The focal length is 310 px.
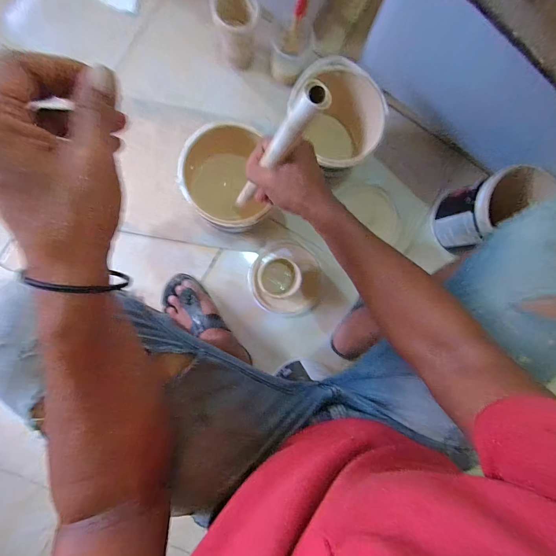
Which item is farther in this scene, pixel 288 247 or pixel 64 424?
pixel 288 247

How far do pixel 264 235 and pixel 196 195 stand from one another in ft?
0.597

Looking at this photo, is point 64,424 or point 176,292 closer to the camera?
point 64,424

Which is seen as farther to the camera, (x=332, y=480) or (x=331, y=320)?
(x=331, y=320)

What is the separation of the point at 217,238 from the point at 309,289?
0.249 m

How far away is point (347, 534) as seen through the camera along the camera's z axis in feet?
0.669

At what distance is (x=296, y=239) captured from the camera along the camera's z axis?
29.15 inches

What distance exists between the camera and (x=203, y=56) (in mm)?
715

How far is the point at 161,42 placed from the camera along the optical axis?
2.284 ft

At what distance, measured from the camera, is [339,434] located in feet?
1.150

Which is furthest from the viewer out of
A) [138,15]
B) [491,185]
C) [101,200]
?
[138,15]

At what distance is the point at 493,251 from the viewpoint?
1.318ft

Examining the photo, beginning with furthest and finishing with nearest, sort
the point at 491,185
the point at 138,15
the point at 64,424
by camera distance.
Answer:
the point at 138,15
the point at 491,185
the point at 64,424

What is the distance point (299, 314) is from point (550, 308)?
0.481 m

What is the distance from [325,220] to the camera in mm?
393

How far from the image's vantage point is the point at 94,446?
0.822 feet

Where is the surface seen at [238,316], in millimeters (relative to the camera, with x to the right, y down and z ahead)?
(-96, 92, 734)

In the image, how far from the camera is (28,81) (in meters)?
0.181

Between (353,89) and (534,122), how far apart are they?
1.163 ft

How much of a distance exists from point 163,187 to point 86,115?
54.4 cm

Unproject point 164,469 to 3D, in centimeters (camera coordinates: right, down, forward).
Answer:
(-11.1, 18.7, 30.0)

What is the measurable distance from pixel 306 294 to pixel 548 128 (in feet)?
1.853

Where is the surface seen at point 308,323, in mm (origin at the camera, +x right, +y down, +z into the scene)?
(75, 111, 755)
